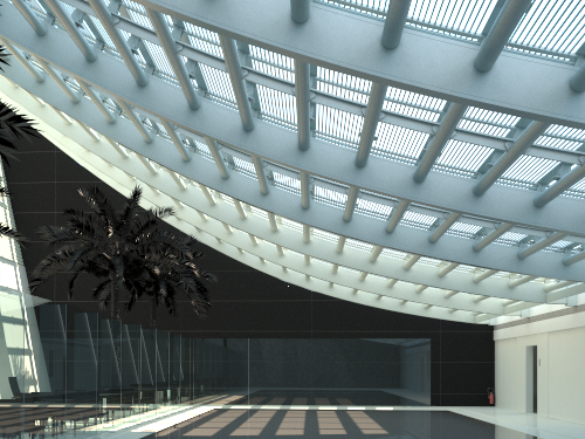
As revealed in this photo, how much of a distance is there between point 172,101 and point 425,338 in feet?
81.0

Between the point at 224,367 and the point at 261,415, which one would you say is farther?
the point at 224,367

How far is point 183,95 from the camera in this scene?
1701 centimetres

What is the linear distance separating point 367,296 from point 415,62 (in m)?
30.4

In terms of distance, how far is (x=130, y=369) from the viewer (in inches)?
1012

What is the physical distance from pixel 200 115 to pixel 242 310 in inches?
981

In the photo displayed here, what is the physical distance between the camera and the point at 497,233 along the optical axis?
65.3 ft

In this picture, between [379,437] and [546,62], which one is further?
[379,437]

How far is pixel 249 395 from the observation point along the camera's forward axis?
39500 millimetres

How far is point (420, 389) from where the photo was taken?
129ft

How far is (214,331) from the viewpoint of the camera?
4119cm

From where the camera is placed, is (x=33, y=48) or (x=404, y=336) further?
(x=404, y=336)

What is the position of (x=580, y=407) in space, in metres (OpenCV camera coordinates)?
(7.79, 5.12, 27.92)

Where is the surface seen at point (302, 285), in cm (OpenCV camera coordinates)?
(39, 263, 4088)

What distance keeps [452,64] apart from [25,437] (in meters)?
9.35

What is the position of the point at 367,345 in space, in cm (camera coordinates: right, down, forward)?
(293, 492, 3971)

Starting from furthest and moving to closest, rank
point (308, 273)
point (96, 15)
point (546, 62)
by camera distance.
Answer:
point (308, 273), point (96, 15), point (546, 62)

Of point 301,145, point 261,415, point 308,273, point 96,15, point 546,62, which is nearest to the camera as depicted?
point 546,62

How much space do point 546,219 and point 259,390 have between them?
2443cm

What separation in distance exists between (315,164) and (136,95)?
3163mm

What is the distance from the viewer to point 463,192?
657 inches

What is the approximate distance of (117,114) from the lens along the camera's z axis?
23313 mm

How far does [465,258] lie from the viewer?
22631 millimetres
